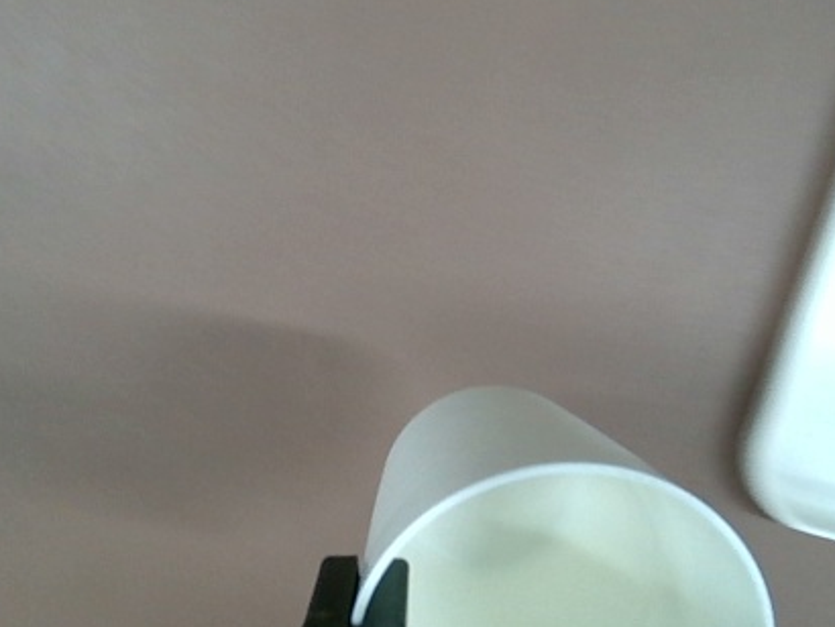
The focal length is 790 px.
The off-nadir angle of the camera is 9°.
